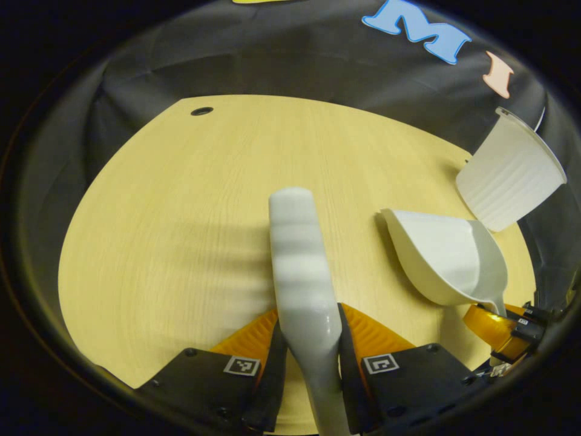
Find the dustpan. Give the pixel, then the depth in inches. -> (443,257), 8.1 in
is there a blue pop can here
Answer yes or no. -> no
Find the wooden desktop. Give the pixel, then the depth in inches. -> (177,230), 7.7 in
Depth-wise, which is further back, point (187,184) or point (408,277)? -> point (187,184)
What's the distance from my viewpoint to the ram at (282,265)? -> The camera can't see the ram from here.
